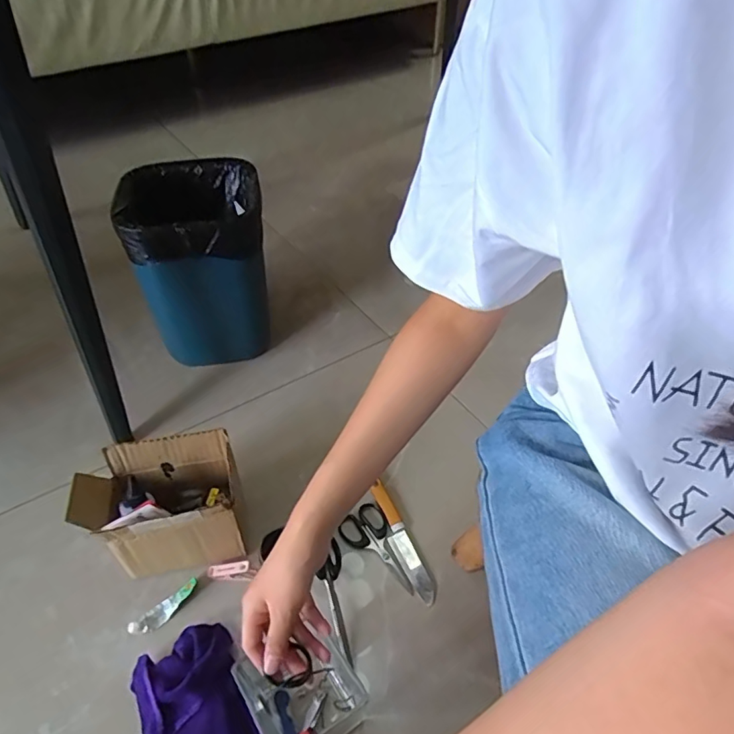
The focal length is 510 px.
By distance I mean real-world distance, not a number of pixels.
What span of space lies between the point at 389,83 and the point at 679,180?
1813mm

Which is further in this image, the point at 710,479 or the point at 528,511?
the point at 528,511

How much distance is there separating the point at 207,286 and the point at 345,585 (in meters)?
0.478

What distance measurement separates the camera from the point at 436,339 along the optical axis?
0.437 metres

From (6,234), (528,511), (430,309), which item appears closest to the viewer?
(528,511)

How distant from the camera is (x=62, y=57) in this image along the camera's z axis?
1.271m

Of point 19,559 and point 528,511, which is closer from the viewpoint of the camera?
point 528,511

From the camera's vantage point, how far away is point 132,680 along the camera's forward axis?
0.522 m

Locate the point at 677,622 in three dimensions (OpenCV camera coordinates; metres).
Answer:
(0.117, 0.097, 0.193)

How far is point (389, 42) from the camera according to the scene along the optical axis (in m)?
1.806

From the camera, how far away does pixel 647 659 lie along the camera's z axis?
0.192 meters

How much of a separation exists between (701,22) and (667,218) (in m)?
0.067

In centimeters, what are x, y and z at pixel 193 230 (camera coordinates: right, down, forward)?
(-23.4, -18.1, 69.4)

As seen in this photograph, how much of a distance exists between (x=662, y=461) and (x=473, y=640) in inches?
16.03

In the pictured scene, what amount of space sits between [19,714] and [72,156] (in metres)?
1.107

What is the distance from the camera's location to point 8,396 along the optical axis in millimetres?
800

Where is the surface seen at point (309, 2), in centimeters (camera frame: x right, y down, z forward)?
(-17.1, -105.4, 157.2)

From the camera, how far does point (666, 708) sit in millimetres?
178

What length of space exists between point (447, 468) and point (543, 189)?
1.697ft

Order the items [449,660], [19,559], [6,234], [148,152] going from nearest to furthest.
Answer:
[449,660] → [19,559] → [6,234] → [148,152]

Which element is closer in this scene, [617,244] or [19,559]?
[617,244]

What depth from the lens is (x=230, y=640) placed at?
557 mm

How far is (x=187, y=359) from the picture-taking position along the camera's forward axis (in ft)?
2.886
